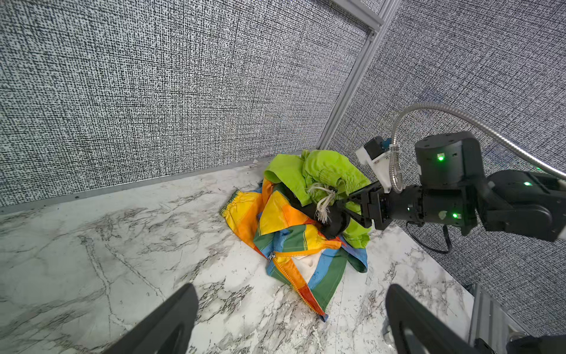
Tell me how far it is between the spot at pixel (517, 328) and the cloth at (276, 214). Use a full sentence.
In the real scene, the spot at pixel (517, 328) and the cloth at (276, 214) are separated by 75.3 cm, point to point.
Nearer to camera: the spot at pixel (201, 80), or the spot at pixel (439, 40)? Use a full sentence.
Comparing the spot at pixel (201, 80) and the spot at pixel (439, 40), the smaller distance from the camera belongs to the spot at pixel (201, 80).
Estimate depth: the spot at pixel (517, 328). Use a full sentence.
The distance between the camera and the spot at pixel (517, 328) comes out to 55.4 cm.
Depth to the cloth at (276, 214), please. Use a full sentence.
The cloth at (276, 214) is at a depth of 43.5 cm.
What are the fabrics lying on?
The fabrics are lying on a white surface with a grey marble pattern.
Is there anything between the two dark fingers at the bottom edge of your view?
No, they aren't holding anything.
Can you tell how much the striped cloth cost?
No, I can't tell its price.
